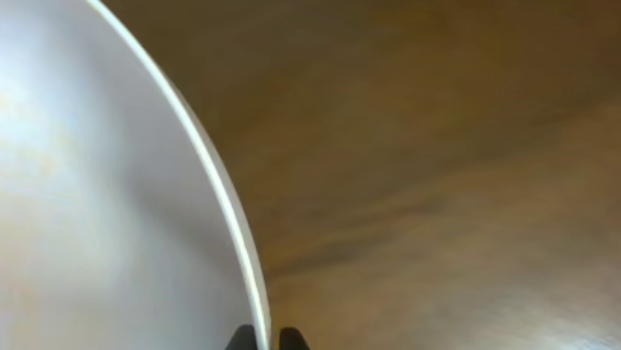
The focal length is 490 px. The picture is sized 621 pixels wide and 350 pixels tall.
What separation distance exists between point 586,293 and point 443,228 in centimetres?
8.4

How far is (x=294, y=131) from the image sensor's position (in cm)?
27.3

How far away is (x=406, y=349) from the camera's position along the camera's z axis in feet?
0.834

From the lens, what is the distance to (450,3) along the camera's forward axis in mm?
307

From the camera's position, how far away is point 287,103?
0.276m

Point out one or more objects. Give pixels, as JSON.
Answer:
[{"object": "plate", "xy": [14, 203]}]

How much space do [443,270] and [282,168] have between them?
10.1 centimetres

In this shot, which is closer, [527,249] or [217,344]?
[217,344]

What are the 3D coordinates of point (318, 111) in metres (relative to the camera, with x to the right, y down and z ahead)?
(0.004, -0.036, 0.278)

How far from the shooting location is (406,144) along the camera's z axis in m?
0.281

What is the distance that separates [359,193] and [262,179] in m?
0.053

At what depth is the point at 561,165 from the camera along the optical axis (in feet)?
0.955

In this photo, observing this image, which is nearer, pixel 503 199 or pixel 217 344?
pixel 217 344

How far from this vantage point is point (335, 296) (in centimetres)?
25.5

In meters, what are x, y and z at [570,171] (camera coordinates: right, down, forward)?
(0.146, -0.002, 0.291)

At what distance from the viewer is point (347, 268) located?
25.9 cm

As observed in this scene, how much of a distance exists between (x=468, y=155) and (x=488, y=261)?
5.9cm
